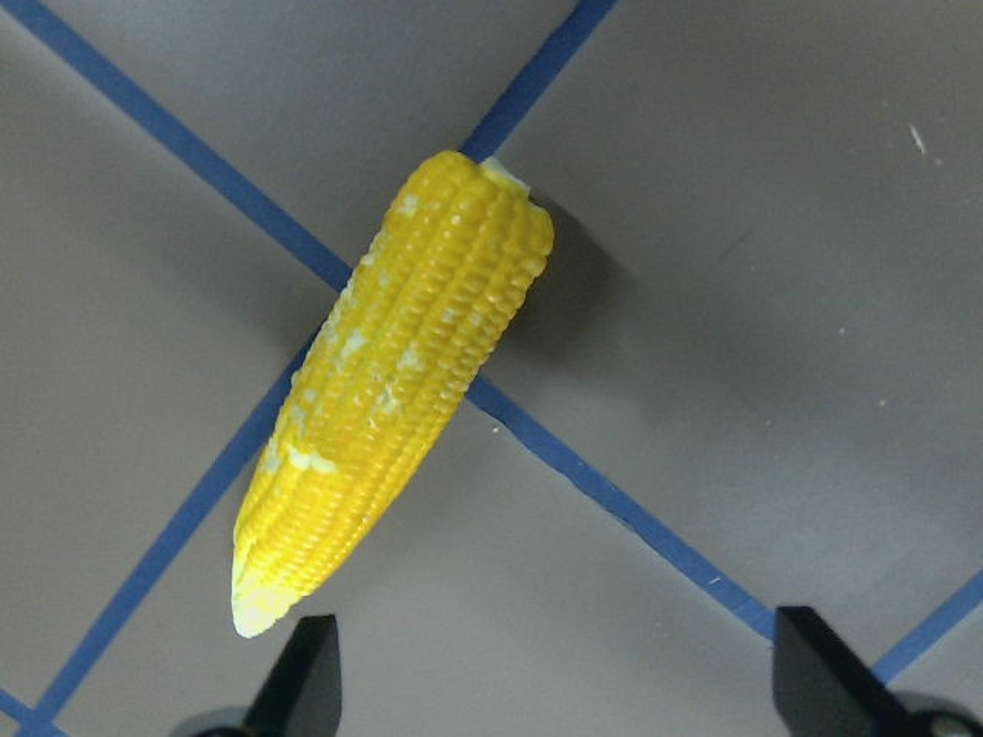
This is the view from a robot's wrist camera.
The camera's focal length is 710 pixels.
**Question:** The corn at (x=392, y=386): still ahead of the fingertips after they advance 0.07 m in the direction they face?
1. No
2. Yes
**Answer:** 1. No

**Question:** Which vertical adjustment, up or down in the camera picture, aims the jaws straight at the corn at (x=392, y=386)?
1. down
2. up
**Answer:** 2. up

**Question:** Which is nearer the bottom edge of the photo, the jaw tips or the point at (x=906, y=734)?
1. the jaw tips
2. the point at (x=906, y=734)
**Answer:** 2. the point at (x=906, y=734)

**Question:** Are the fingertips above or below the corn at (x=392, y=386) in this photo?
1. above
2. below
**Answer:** 2. below

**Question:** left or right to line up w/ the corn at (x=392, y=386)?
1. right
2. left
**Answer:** 2. left

